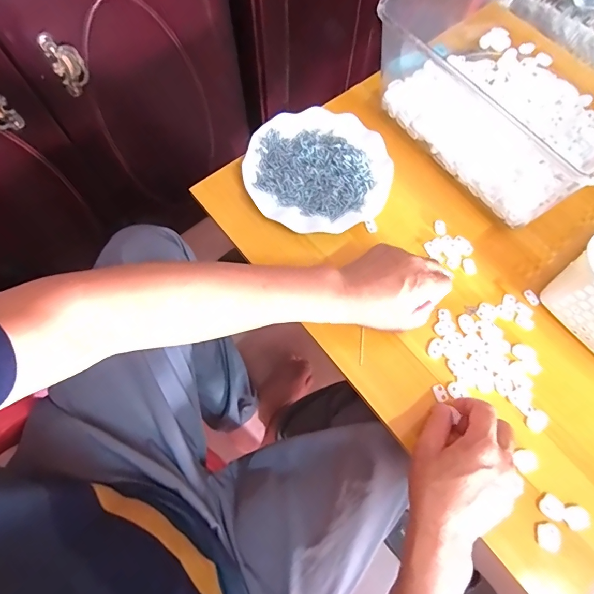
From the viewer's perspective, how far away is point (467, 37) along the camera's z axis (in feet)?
1.947

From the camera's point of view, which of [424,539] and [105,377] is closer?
[424,539]

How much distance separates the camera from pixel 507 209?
0.470m

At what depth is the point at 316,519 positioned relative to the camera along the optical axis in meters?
0.432

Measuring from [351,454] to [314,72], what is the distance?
0.761m

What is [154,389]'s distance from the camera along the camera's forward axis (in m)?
0.481

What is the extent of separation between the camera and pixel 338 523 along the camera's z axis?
42.8 cm

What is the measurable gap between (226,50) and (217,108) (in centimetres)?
11.6

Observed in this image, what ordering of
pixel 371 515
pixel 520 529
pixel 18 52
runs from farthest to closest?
1. pixel 18 52
2. pixel 371 515
3. pixel 520 529

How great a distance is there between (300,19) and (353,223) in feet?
1.588

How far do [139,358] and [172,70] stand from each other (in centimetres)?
53.5

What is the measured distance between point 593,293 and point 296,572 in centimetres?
40.8

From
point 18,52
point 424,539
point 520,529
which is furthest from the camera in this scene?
point 18,52

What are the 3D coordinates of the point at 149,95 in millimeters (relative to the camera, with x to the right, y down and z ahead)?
(-273, -373, 729)

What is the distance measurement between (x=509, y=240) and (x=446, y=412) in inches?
9.28

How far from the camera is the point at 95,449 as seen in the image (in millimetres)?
428

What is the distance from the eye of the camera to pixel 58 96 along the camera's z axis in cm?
58.6

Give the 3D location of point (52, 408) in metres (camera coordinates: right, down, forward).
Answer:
(-0.271, 0.124, 0.437)

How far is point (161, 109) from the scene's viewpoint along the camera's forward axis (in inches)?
30.03

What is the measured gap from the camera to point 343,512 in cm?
43.2

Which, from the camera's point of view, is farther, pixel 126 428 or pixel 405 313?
pixel 126 428

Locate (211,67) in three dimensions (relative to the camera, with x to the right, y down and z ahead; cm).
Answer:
(-15.8, -42.6, 73.1)

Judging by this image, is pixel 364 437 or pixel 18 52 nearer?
pixel 364 437
